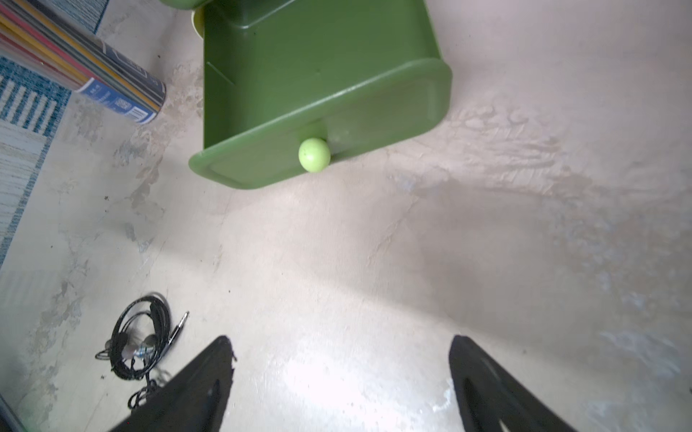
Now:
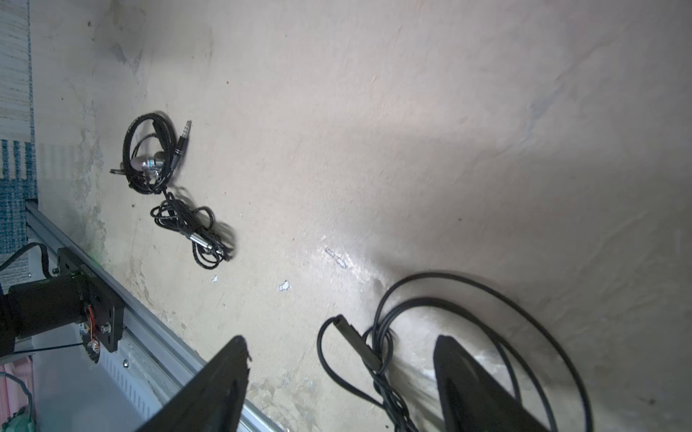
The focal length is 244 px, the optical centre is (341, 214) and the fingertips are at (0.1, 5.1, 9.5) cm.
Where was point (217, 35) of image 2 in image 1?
[226, 252]
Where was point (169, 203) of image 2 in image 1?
[149, 390]
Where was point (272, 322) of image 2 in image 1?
out of view
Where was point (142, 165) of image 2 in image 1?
[132, 353]
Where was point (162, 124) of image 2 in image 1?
[159, 309]
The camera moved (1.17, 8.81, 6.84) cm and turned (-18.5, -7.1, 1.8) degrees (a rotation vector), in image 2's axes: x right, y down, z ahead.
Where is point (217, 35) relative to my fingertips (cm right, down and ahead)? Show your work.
In image 1: (226, 252)
Lens distortion: small, but non-square pixels can throw off triangulation
Depth by eye ≈ 19.1 cm
Right of the camera ≈ -9.8 cm
Down from the camera ≈ -13.1 cm
From the fingertips = (right, down, depth) − fingertips = (-9.8, -13.1, 19.1) − (0.1, 5.1, 9.5) = (-9.9, -18.2, 9.6) cm
Between the fingers? no
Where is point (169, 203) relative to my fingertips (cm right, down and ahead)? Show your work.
In image 1: (149, 390)
Lens distortion: small, but non-square pixels can throw off triangulation
Depth by eye ≈ 22.3 cm
Right of the camera = (x − centre x) × depth / focal length = (169 − 341) × 22.3 / 244 = -15.7 cm
Down from the camera = (y − centre y) × depth / focal length = (203 − 214) × 22.3 / 244 = -1.0 cm
From the fingertips = (right, down, depth) − fingertips = (-15.7, -1.0, 22.3) − (0.1, 5.1, 9.5) = (-15.8, -6.1, 12.8) cm
Between the fingers? no
